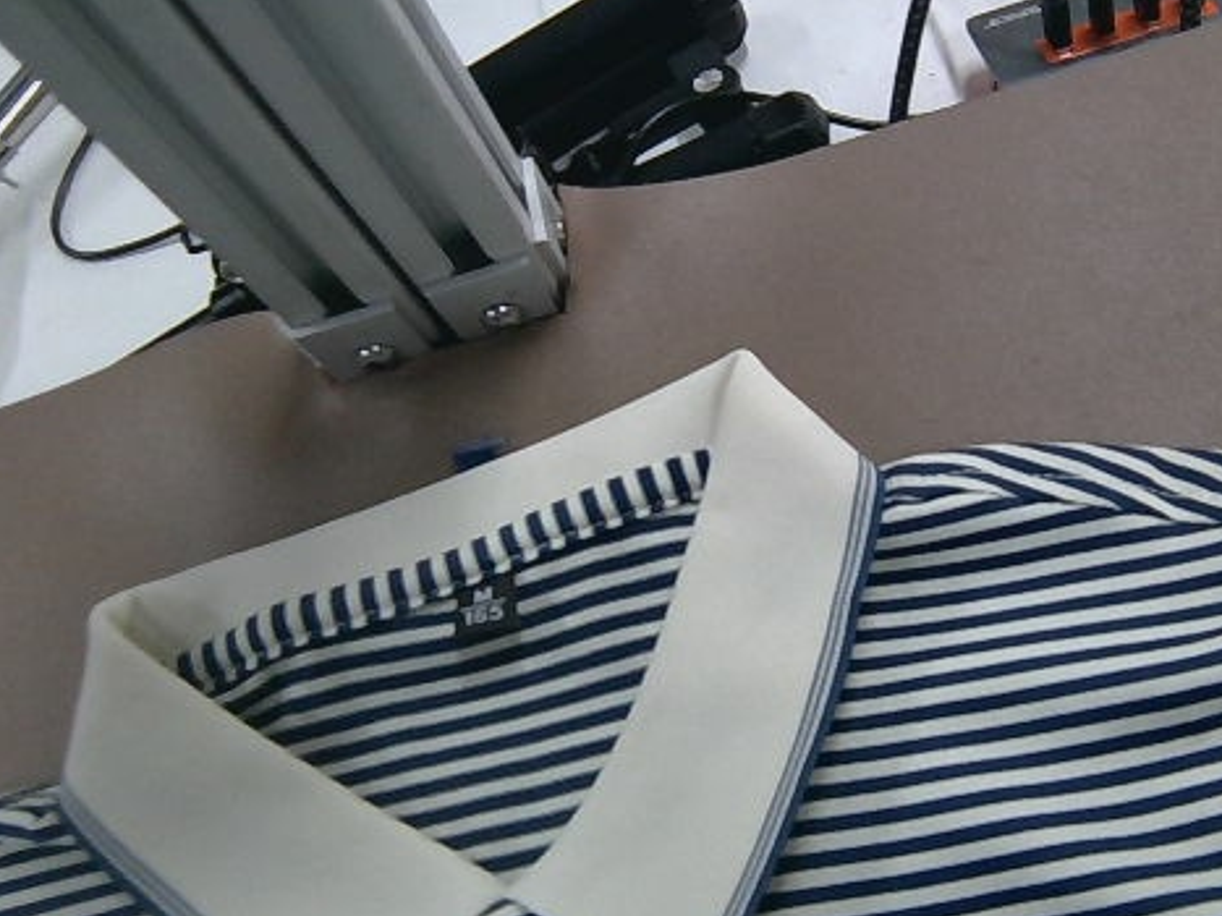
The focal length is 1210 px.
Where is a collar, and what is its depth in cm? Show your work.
Location: (328, 909)
Endpoints: (141, 892), (850, 615)
Span in the image = sqrt((850 - 141)^2 + (892 - 615)^2) = 761 px
True span: about 15.6 cm
Depth = focal length * true span / span in the image = 1210 * 15.6 / 761 = 24.8 cm
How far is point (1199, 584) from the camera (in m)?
0.239
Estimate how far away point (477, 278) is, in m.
0.280
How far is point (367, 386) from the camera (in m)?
0.300
